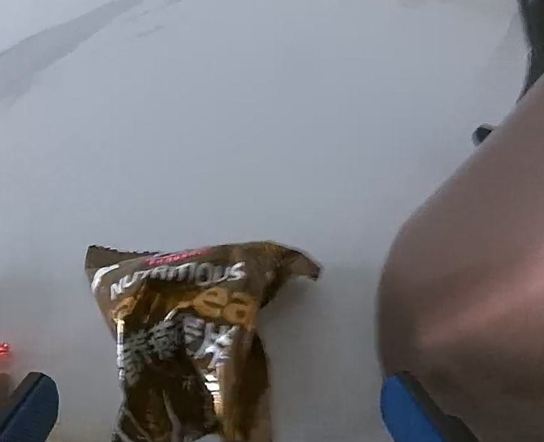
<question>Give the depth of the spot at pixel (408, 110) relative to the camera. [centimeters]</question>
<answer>21.9 cm</answer>
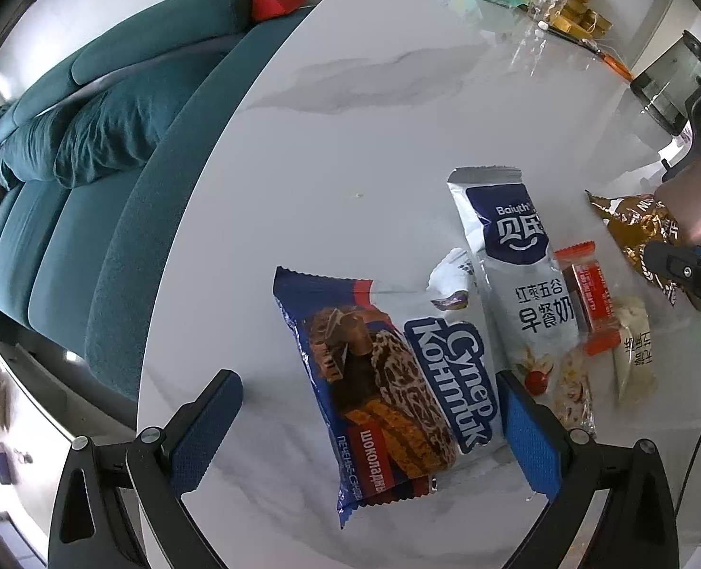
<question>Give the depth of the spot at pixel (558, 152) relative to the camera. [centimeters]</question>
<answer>16.3 cm</answer>
